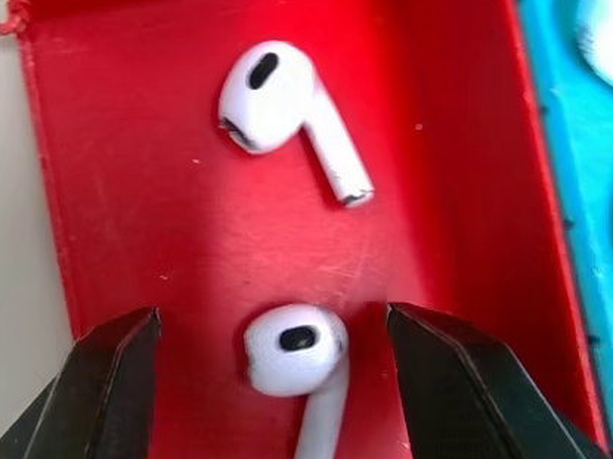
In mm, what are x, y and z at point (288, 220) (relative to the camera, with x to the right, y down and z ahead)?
(-4, -2, 112)

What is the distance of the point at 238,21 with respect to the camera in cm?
11.4

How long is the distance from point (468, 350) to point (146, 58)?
0.255 feet

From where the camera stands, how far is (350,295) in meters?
0.113

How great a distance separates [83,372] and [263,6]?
0.260ft

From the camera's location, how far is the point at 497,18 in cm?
9.4

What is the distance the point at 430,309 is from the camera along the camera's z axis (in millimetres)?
106

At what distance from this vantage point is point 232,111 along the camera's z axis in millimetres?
104

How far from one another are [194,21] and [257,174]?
0.032 metres

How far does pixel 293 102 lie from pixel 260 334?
0.042 meters

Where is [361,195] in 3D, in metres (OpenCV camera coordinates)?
(0.010, -0.006, 0.110)

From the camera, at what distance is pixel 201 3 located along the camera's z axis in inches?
4.45

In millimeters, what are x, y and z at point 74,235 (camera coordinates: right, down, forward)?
(-44, 1, 106)

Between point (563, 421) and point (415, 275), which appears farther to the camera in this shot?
point (415, 275)

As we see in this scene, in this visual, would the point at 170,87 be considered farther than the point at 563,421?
Yes

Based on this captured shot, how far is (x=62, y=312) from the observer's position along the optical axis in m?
0.106

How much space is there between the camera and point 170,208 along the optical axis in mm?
109

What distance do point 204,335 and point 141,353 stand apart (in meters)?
0.017

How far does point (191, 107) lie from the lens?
11.1 cm

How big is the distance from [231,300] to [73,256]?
3.1cm

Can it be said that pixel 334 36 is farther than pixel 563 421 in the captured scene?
Yes
